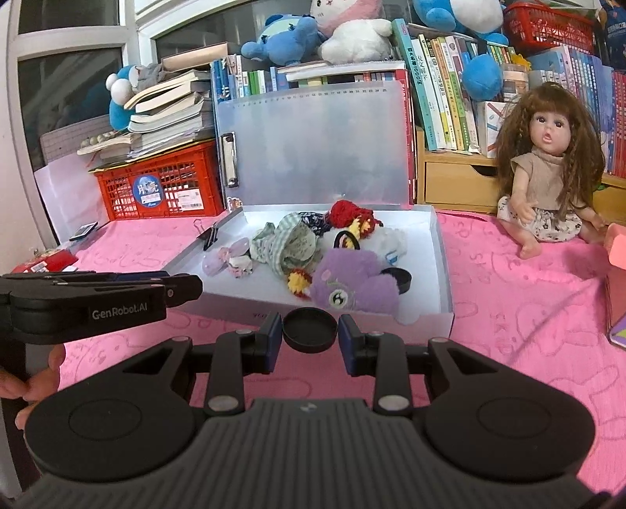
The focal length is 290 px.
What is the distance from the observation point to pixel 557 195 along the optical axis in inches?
11.57

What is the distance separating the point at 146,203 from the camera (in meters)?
0.582

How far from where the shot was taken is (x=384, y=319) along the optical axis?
0.200 metres

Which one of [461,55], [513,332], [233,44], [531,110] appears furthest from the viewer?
[233,44]

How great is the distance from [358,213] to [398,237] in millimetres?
61

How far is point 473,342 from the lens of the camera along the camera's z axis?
0.202 m

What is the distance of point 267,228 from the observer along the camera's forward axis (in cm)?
33.3

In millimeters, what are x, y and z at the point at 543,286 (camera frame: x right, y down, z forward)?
(249, 39, 236)

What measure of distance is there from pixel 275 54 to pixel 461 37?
0.339 m

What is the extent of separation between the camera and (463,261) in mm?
302

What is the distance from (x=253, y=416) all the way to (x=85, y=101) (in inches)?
34.42

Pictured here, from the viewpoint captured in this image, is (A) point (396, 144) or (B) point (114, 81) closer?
(A) point (396, 144)

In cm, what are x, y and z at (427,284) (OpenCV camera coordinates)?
(11.6, 3.4, 27.2)

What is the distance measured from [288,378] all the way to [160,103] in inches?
20.29

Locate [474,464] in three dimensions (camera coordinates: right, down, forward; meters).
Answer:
(0.029, 0.038, 0.035)

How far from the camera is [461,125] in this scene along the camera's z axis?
0.429 meters

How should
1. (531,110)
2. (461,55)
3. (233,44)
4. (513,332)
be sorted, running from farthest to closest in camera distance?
(233,44)
(461,55)
(531,110)
(513,332)

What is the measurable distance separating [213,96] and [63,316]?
1.591 feet

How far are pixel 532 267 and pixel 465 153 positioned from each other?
0.238m

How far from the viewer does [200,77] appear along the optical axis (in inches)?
16.80

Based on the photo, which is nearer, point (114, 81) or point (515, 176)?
point (515, 176)

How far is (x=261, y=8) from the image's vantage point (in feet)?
1.817

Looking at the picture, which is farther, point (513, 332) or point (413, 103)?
point (413, 103)
